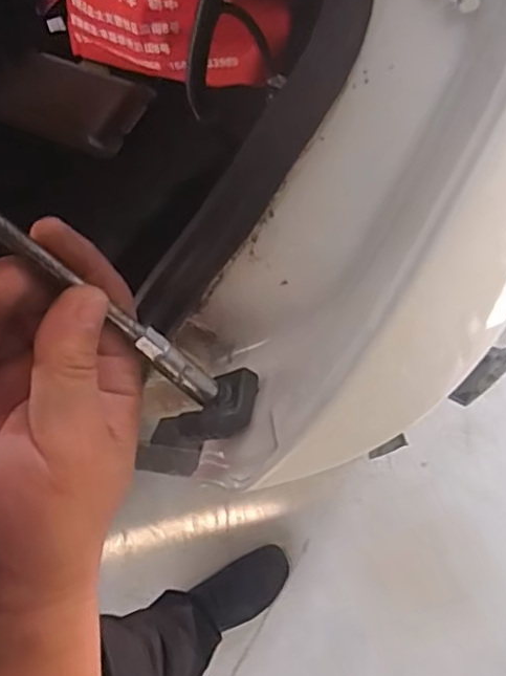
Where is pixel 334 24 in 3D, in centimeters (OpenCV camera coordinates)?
(3.7, -14.3, 27.4)

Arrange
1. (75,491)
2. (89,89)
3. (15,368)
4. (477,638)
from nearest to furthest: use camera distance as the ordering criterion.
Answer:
(75,491) < (15,368) < (89,89) < (477,638)

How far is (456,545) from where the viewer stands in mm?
1342

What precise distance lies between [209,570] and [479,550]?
0.563 meters

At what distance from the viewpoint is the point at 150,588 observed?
4.159 ft

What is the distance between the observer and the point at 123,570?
1.299 m

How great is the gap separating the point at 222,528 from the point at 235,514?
3.9cm

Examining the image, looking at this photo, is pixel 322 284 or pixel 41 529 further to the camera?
pixel 322 284

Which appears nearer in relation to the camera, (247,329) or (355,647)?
(247,329)

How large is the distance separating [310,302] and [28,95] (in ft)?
2.171

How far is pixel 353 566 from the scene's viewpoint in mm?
1369

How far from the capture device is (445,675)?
127.8 centimetres

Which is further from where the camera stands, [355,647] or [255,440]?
[355,647]

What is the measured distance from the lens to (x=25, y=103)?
31.57 inches

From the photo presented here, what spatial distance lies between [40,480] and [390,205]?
197mm

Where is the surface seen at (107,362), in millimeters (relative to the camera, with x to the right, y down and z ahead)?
(-63, 10, 272)

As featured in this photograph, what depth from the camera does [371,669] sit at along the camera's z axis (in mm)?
1299

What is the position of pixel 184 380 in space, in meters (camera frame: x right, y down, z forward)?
(-0.031, 0.019, 0.291)

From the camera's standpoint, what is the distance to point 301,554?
1301mm

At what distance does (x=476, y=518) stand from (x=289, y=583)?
1.363 ft

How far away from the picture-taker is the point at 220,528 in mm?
1322

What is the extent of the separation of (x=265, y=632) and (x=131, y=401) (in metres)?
1.161

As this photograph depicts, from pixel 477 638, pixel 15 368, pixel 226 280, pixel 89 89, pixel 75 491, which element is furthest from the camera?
pixel 477 638
